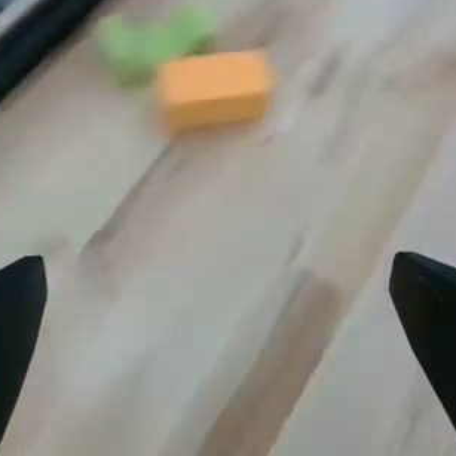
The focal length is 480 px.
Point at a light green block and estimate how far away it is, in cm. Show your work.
Position in the image: (146, 42)
Edge pixels: (102, 52), (212, 40)
Span in the image = √((212 − 102)² + (52 − 40)²) = 111 px
Actual span ≈ 7.1 cm
Distance from the camera = focal length × actual span ÷ span in the image = 480 × 7.1 ÷ 111 = 30.7 cm
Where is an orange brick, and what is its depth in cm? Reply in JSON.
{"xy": [213, 86], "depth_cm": 26.4}
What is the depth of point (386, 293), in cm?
25.7
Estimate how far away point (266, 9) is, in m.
0.324
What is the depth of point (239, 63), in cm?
26.9
